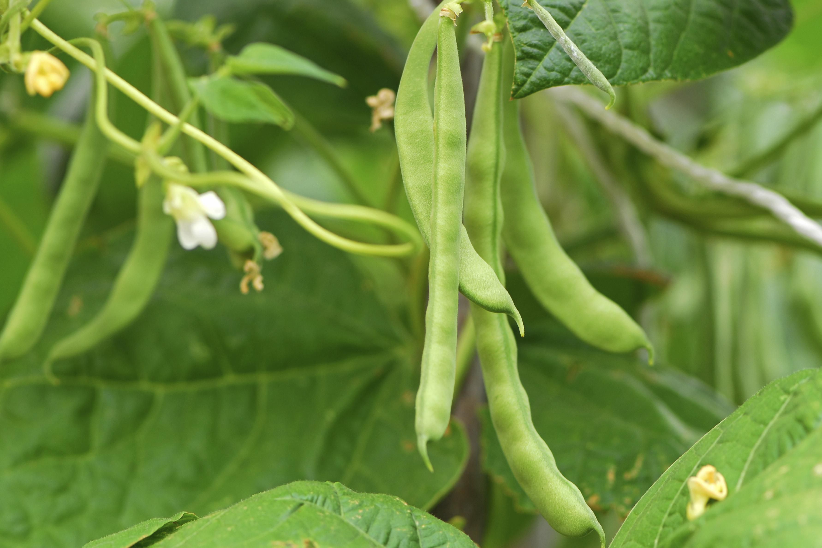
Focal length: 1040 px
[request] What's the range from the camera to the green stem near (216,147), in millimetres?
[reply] Maybe 341 mm.
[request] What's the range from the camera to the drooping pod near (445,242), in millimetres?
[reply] Approximately 284 mm.
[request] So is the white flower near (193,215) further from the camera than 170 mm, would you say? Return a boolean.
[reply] true
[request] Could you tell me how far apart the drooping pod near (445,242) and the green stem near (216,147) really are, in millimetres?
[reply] Close to 99 mm.
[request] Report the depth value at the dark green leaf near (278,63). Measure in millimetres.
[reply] Estimated at 364 mm.
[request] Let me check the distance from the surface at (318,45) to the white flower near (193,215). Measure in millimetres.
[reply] Estimated: 238 mm.
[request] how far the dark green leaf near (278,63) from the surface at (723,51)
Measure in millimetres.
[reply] My estimate is 150 mm.
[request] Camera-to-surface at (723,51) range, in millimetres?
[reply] Approximately 337 mm.
